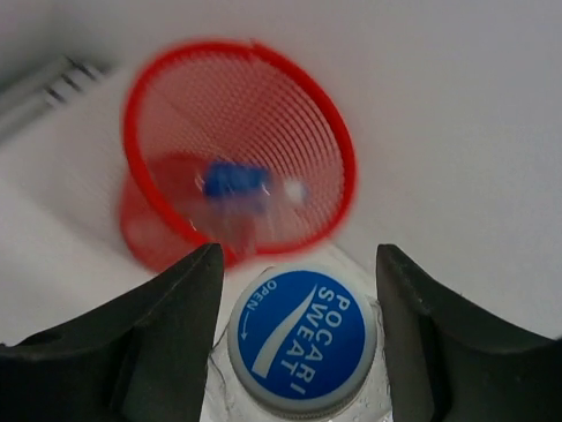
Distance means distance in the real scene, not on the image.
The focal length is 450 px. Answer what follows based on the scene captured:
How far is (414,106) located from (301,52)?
0.143 m

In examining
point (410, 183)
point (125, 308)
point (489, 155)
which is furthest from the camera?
point (410, 183)

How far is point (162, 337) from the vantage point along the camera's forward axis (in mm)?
96

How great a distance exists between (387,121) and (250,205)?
188mm

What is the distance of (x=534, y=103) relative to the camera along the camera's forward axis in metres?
0.423

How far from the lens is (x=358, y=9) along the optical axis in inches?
17.74

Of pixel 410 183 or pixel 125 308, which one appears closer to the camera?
pixel 125 308

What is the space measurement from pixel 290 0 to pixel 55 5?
34.7 cm

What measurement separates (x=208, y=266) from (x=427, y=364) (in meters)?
0.074

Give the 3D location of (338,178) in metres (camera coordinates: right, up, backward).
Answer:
(0.069, 0.039, -0.532)

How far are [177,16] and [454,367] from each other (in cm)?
58.1

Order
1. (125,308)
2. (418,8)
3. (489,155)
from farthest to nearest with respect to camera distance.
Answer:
(489,155) → (418,8) → (125,308)

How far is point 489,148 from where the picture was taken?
1.564 feet

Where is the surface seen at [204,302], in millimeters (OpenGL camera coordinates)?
(-21, -26, -129)

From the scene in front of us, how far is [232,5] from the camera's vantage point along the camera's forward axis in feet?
1.685

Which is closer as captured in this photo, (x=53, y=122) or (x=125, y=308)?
(x=125, y=308)

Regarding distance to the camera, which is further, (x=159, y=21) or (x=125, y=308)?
(x=159, y=21)

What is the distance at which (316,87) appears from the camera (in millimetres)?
518

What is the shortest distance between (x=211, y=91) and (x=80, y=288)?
26.9cm

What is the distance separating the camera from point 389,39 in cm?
45.5

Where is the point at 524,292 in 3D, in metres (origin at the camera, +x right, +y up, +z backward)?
(0.323, -0.108, -0.575)

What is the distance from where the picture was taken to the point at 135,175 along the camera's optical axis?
39.0 cm

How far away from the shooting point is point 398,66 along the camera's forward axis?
0.469 meters
